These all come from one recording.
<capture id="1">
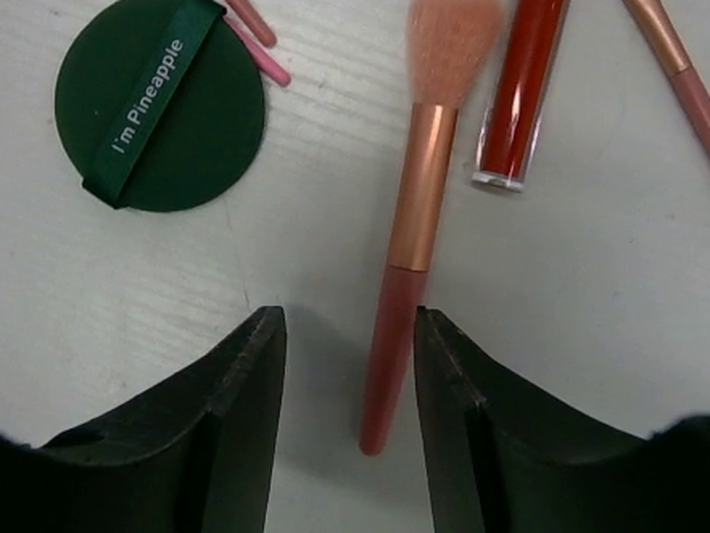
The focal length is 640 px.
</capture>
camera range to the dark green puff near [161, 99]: 0.144 metres.
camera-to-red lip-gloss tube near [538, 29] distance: 0.145 metres.
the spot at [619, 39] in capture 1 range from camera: 0.154 metres.
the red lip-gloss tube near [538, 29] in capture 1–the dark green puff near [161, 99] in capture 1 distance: 0.089 metres.
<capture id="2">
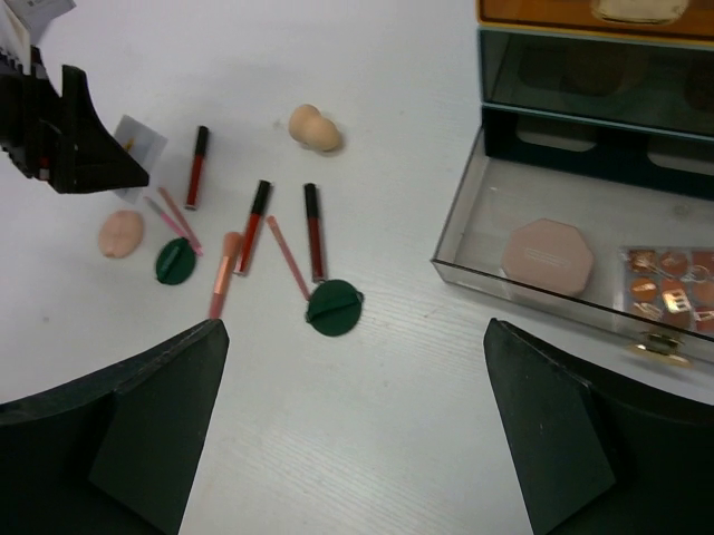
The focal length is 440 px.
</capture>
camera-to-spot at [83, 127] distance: 0.348 metres.
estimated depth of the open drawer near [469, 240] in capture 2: 0.391 metres.
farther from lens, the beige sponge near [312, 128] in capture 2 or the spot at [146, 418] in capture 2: The beige sponge near [312, 128] in capture 2.
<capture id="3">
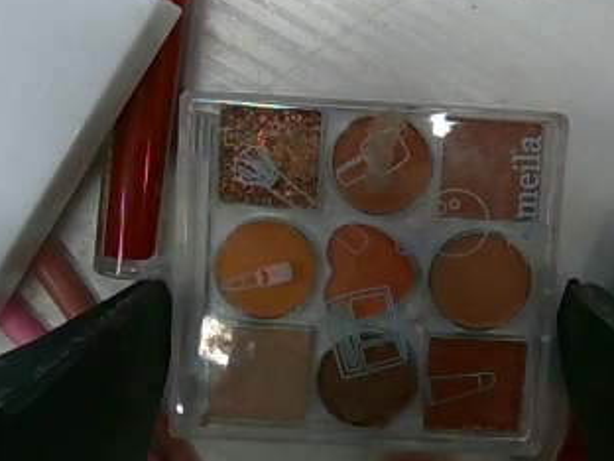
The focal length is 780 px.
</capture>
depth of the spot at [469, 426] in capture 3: 0.148 metres.
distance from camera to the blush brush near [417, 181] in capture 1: 0.152 metres.
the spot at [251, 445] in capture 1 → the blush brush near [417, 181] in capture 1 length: 0.074 metres.
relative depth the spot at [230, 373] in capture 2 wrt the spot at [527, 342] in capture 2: 0.308 metres.
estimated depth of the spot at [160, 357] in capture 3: 0.144 metres.
